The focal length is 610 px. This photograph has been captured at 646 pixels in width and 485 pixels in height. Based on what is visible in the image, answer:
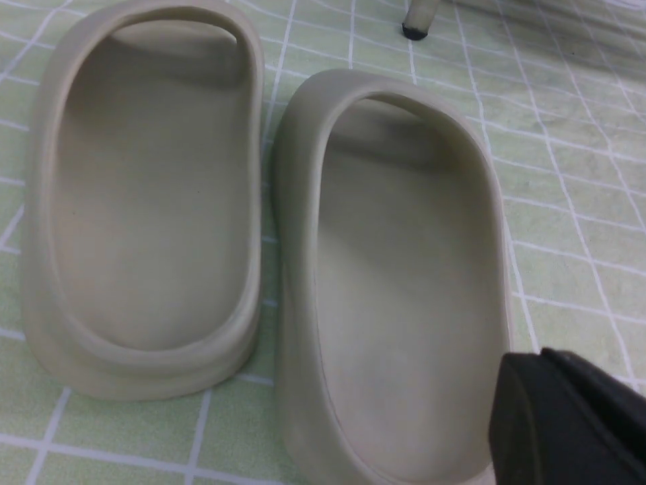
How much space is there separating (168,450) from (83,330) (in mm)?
50

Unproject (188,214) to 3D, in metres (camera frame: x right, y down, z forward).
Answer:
(-0.057, -0.012, 0.258)

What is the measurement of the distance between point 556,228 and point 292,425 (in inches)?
8.60

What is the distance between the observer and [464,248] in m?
0.268

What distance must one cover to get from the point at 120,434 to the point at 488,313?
0.475 feet

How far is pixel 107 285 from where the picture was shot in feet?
0.731

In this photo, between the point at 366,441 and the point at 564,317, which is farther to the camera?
the point at 564,317

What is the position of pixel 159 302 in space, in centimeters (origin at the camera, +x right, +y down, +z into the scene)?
(-6.1, 2.2, 22.4)

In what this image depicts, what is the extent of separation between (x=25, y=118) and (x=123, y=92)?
55 millimetres

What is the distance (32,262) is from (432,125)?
0.172 m

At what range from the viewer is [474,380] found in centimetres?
22.9

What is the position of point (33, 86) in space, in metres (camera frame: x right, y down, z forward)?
(-0.154, -0.083, 0.322)

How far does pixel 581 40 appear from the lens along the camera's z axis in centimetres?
57.9

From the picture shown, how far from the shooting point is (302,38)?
0.440 meters

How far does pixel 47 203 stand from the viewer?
0.699ft

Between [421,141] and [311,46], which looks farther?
[311,46]

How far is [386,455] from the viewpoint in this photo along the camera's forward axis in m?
0.205

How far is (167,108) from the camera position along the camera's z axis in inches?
11.75

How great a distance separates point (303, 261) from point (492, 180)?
0.094 metres

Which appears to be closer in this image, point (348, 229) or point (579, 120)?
point (348, 229)

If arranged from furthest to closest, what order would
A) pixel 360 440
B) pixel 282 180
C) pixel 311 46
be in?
1. pixel 311 46
2. pixel 282 180
3. pixel 360 440

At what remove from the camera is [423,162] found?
28.9 cm

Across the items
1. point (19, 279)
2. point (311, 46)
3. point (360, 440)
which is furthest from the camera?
point (311, 46)
